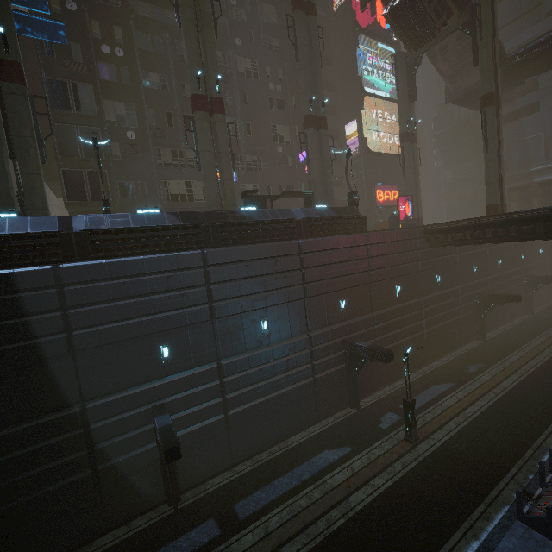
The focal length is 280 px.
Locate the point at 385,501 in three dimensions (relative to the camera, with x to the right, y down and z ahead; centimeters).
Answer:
(479, 990, 1212)

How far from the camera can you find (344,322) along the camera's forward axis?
765 inches

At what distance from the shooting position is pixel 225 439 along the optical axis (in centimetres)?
1502

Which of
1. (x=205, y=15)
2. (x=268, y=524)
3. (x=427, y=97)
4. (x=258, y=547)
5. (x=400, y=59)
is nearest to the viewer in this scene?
(x=258, y=547)

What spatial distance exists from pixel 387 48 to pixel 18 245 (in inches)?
1769

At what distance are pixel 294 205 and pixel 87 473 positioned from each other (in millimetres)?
26489

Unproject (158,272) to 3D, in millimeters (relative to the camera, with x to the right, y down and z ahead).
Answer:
(-5622, -144, 13180)

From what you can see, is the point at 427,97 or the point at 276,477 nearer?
the point at 276,477

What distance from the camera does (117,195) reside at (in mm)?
21375

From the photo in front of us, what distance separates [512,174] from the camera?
1508 inches

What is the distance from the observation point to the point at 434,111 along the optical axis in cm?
5588

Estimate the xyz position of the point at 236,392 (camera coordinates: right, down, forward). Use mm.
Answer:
(-2159, 6383, 15188)

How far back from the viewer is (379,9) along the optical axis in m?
34.9

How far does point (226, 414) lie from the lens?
49.4 ft

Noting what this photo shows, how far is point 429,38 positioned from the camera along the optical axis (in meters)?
24.2

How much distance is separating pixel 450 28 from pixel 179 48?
24.0 m

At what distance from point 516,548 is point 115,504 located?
15991 mm

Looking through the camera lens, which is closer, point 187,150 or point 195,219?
point 195,219

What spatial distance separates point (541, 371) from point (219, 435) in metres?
24.1

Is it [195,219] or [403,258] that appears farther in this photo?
[403,258]

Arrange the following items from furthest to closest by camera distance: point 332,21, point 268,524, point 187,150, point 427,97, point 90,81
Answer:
point 427,97
point 332,21
point 187,150
point 90,81
point 268,524

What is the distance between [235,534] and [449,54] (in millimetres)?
40883

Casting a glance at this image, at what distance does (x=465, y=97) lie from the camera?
98.5ft
